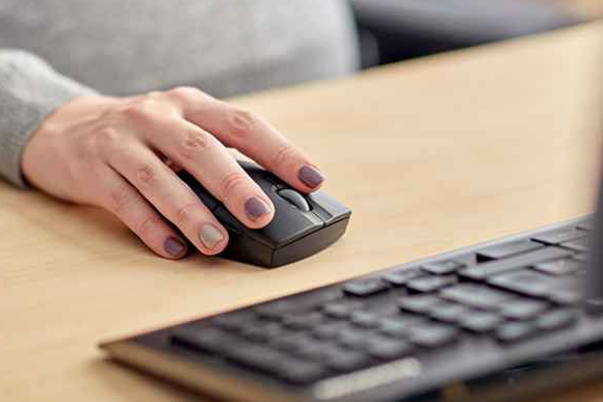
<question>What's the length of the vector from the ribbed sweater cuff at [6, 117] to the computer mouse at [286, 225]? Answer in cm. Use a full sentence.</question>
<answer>The distance from the ribbed sweater cuff at [6, 117] to the computer mouse at [286, 225] is 22.1 cm.</answer>
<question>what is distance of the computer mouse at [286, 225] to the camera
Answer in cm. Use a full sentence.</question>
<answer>In this image, the depth of the computer mouse at [286, 225] is roughly 105.6 cm.</answer>
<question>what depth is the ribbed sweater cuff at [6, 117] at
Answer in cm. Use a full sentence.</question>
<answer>From the lens, the ribbed sweater cuff at [6, 117] is about 120.9 cm away.</answer>
